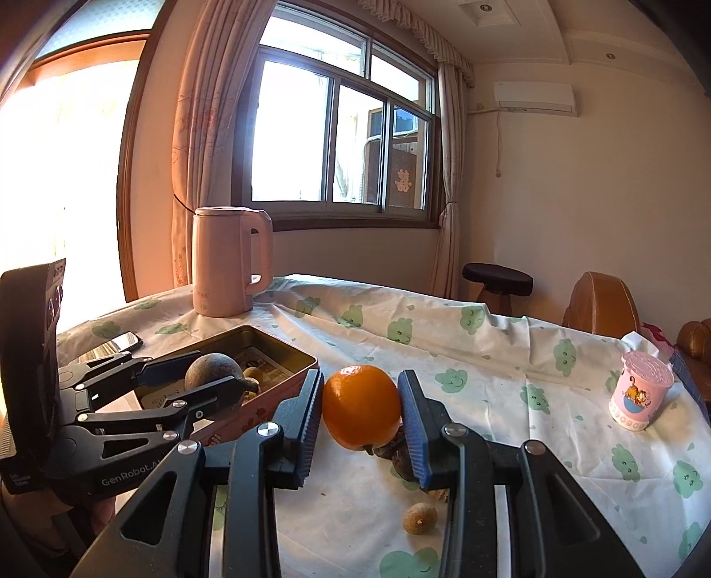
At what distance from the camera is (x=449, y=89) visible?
5.690ft

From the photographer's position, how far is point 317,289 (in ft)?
1.792

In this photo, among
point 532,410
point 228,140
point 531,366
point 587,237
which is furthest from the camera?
point 587,237

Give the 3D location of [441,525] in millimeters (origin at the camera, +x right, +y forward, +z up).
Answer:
(65, 155, -172)

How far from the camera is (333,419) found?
0.330 feet

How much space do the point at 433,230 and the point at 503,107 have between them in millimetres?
1479

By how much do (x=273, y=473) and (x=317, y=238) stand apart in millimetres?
1531

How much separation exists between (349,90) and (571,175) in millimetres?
1919

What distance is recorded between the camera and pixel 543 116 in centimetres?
157.5

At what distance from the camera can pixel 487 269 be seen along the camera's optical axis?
202.4cm

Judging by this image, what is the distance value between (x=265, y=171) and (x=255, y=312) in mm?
1061

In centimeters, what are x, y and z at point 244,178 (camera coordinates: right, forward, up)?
(-54.2, 111.6, 61.1)

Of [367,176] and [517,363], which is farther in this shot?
[367,176]

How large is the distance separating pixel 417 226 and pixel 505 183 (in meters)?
1.001

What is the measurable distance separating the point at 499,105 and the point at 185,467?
9.543 feet

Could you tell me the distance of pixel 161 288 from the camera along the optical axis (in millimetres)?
968

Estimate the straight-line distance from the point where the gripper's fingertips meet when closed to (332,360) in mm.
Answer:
257

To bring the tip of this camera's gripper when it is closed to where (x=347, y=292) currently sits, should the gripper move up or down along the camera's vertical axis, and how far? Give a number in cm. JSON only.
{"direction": "up", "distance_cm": 6.3}

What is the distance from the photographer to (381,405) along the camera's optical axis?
0.102 metres

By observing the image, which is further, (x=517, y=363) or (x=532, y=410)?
(x=517, y=363)

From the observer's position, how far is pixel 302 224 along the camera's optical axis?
55.78 inches

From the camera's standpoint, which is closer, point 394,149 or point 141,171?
point 141,171

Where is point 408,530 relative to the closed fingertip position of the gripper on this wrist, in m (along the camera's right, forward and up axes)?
(0.035, 0.017, -0.125)

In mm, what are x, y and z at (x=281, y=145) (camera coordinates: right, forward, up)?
(-421, 1270, 886)

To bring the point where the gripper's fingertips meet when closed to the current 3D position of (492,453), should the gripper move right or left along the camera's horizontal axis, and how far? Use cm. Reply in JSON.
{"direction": "right", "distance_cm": 3.8}

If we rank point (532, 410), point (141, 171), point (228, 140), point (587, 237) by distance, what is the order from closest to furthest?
point (532, 410), point (141, 171), point (228, 140), point (587, 237)

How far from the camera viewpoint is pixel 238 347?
37.5 cm
